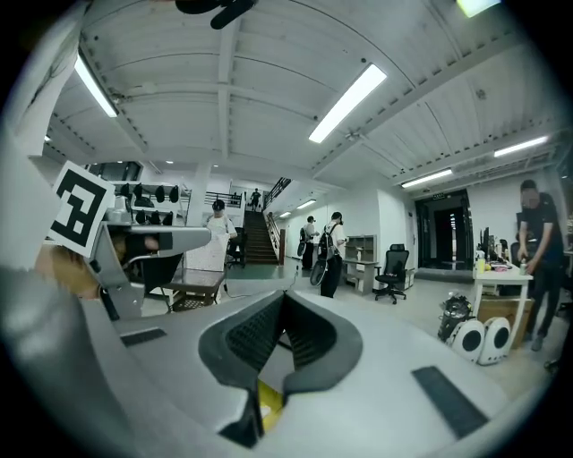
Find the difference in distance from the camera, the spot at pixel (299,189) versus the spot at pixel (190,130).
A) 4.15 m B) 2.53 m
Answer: B)
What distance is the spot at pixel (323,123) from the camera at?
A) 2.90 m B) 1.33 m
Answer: B)
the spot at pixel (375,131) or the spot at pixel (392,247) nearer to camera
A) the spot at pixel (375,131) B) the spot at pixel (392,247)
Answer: A)
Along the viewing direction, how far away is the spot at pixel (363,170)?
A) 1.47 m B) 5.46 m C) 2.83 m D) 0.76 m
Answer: C)
